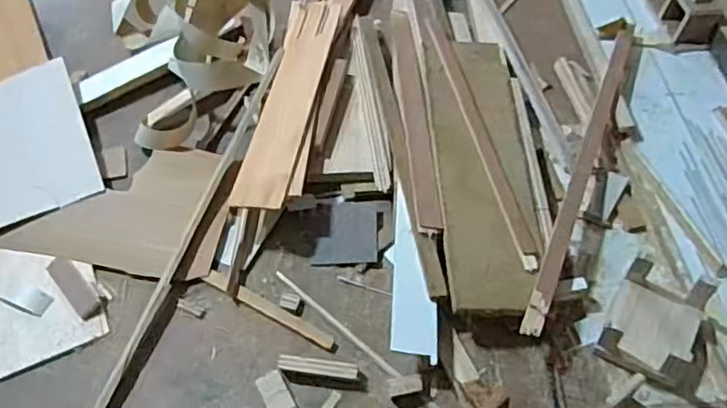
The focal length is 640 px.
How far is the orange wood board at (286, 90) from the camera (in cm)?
82.1
